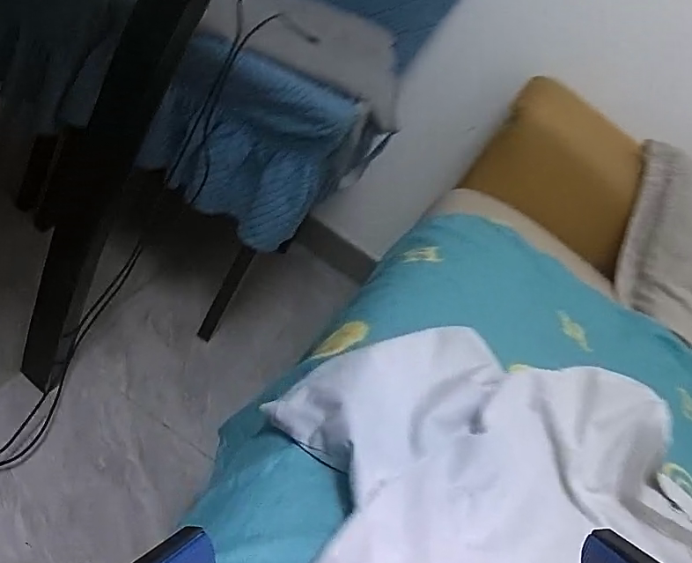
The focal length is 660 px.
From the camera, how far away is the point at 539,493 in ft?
1.403

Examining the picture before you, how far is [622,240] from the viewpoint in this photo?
95.4 centimetres

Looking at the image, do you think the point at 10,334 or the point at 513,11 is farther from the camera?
the point at 513,11

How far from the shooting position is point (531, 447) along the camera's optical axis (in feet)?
1.508

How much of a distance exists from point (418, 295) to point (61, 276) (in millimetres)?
393

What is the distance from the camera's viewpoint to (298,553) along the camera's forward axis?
1.045ft

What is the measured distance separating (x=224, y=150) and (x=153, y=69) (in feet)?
0.966

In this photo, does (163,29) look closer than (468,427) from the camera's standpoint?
No

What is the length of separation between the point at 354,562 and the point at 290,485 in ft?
0.231

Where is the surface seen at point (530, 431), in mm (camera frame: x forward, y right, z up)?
(471, 139, -111)

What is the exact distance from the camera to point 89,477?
70.9 cm

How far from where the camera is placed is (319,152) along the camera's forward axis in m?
0.836

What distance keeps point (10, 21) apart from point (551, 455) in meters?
0.920

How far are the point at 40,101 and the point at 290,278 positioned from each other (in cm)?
56.4

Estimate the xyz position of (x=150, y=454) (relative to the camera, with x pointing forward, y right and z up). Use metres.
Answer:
(0.784, -0.251, -0.211)

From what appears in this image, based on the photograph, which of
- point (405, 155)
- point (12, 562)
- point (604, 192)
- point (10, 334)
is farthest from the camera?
point (405, 155)

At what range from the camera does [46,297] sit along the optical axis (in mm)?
700

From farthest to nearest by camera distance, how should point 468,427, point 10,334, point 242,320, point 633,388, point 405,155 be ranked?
1. point 405,155
2. point 242,320
3. point 10,334
4. point 633,388
5. point 468,427

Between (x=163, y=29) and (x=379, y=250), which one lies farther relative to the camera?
(x=379, y=250)

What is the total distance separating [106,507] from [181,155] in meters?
0.459

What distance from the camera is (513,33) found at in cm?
107.4

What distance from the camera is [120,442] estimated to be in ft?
2.533

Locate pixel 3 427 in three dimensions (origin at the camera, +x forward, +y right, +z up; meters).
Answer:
(0.695, -0.413, -0.159)
